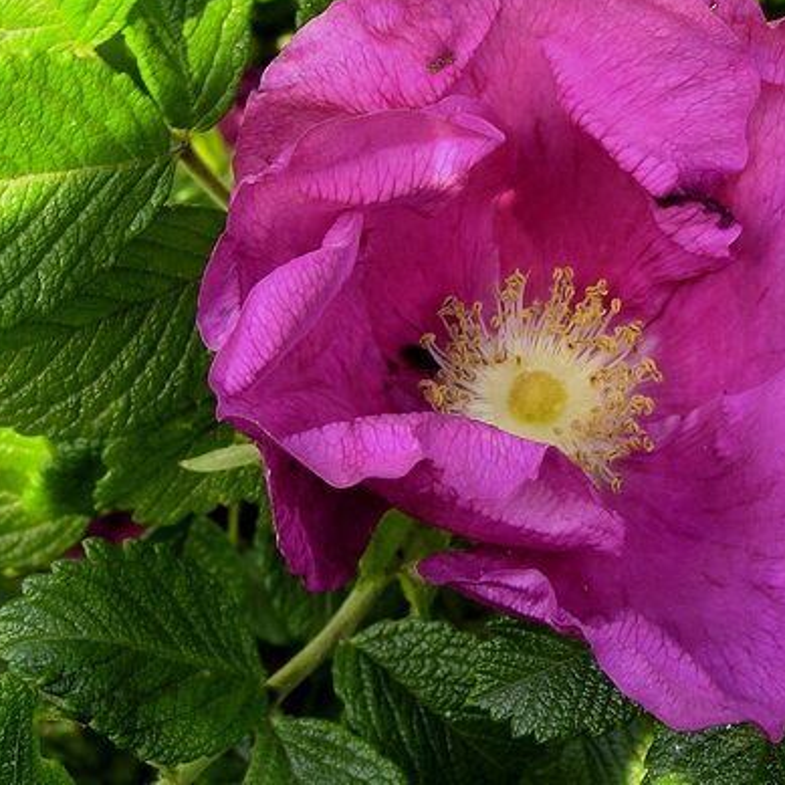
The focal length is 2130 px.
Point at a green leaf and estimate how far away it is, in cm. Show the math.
Position in the image: (138, 650)
Endpoints: (23, 592), (263, 713)
Size in the image = √((263 − 23)² + (713 − 592)²) = 269 px
Real size ≈ 2.8 cm
Depth = focal length × real size / size in the image = 2130 × 2.8 / 269 = 22.2 cm
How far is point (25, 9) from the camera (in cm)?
21.5
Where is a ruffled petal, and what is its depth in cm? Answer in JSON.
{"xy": [727, 549], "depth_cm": 21.6}
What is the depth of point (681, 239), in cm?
23.0
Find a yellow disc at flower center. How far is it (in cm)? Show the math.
Position in the image: (547, 372)
Endpoints: (424, 335), (650, 412)
Size in the image = √((650 − 424)² + (412 − 335)²) = 239 px
Real size ≈ 2.8 cm
Depth = focal length × real size / size in the image = 2130 × 2.8 / 239 = 25.0 cm
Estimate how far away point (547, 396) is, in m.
0.25
